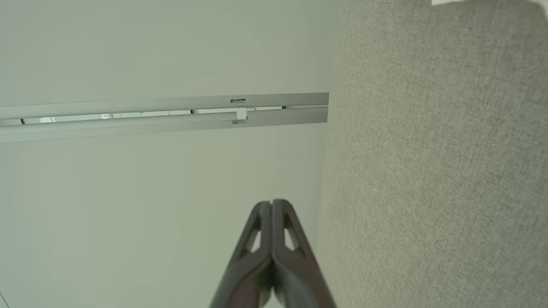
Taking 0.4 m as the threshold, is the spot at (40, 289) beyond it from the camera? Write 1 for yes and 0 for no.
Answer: 1
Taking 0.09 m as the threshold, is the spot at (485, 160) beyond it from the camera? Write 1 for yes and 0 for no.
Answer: 1
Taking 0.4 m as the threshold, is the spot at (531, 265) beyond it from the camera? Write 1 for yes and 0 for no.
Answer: 0
